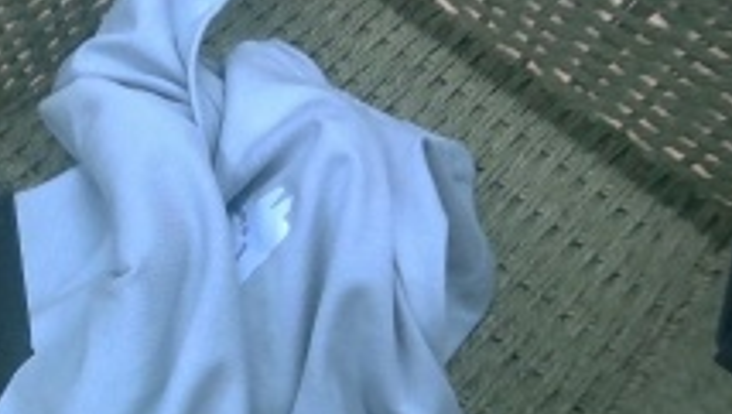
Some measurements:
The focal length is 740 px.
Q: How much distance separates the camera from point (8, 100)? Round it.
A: Estimated at 29 cm.
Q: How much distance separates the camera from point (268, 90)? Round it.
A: Estimated at 23 cm.
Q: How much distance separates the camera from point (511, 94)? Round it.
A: Estimated at 33 cm.
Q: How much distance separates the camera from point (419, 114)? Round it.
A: Estimated at 32 cm.
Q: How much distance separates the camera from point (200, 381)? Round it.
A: Estimated at 18 cm.
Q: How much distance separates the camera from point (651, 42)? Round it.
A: Estimated at 28 cm.
